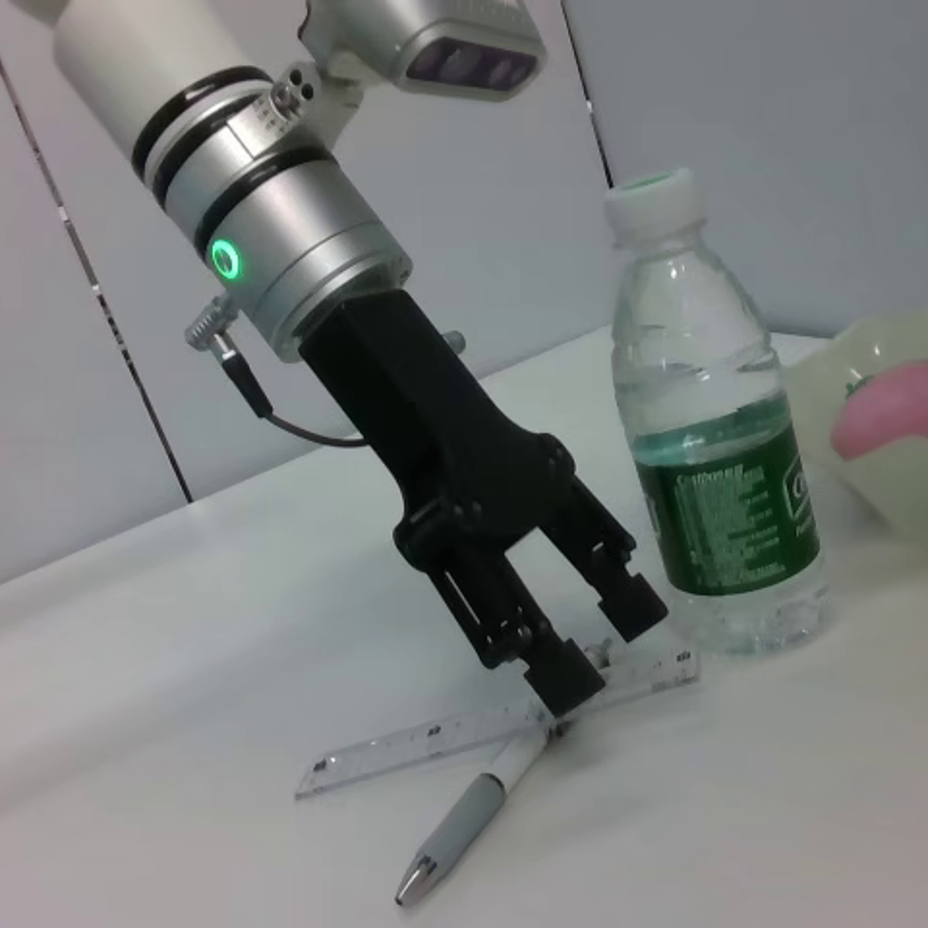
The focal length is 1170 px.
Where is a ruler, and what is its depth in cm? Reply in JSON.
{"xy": [449, 735], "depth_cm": 44.8}
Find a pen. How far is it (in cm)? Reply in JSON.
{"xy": [480, 803], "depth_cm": 38.9}
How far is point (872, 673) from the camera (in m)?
0.406
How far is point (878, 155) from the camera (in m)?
0.665
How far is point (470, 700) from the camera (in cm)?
47.0
